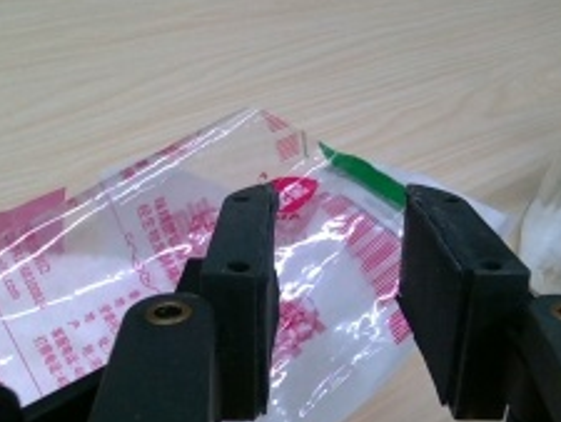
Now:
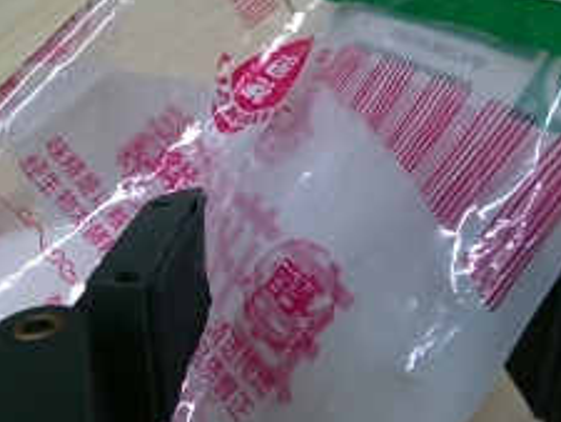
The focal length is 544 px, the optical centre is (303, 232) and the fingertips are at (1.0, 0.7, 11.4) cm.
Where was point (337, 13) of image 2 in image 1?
[335, 174]
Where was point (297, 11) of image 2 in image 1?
[309, 158]
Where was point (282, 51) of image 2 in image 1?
[298, 181]
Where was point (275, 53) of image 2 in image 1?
[293, 180]
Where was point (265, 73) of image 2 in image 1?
[284, 191]
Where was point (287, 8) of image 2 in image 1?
[304, 155]
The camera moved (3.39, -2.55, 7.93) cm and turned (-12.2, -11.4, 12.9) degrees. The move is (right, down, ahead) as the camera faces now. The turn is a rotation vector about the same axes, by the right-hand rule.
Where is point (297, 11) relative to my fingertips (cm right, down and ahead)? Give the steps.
Same point in image 1: (309, 158)
Lens distortion: small
Without the rotation = (309, 158) rotated by (12.2, 11.4, -12.9) degrees = (390, 20)
Disparity in x = 390 - 297 = 93 px
Pixels from centre = 390 - 303 = 87 px
Depth = (focal length * move right - pixels from centre * move ahead) / disparity = (544 * 3.39 - 87 * 7.93) / 93 = (1844.16 - 689.91) / 93 = 1154.25 / 93 = 12.4 cm
Right of the camera = (x - centre x) * depth / focal length = (297 - 303) * 12.4 / 544 = -0.1 cm
Down from the camera = (y - centre y) * depth / focal length = (11 - 232) * 12.4 / 544 = -5.0 cm
Offset = (right, down, depth) - fingertips = (-0.1, -5.0, 12.4) - (1.0, 0.7, 11.4) = (-1.1, -5.7, 1.0) cm
If I closed now, would that point be between the fingertips? no
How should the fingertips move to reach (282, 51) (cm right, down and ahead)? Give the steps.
Same point in image 1: (298, 181)
Lens distortion: small
Without the rotation = (298, 181) rotated by (12.2, 11.4, -12.9) degrees = (383, 49)
Disparity in x = 383 - 282 = 101 px
Pixels from centre = 383 - 303 = 80 px
Depth = (focal length * move right - pixels from centre * move ahead) / disparity = (544 * 3.39 - 80 * 7.93) / 101 = (1844.16 - 634.4) / 101 = 1209.76 / 101 = 12.0 cm
Right of the camera = (x - centre x) * depth / focal length = (282 - 303) * 12.0 / 544 = -0.5 cm
Down from the camera = (y - centre y) * depth / focal length = (51 - 232) * 12.0 / 544 = -4.0 cm
Offset = (right, down, depth) - fingertips = (-0.5, -4.0, 12.0) - (1.0, 0.7, 11.4) = (-1.5, -4.7, 0.6) cm
If I closed now, would that point be between the fingertips? no
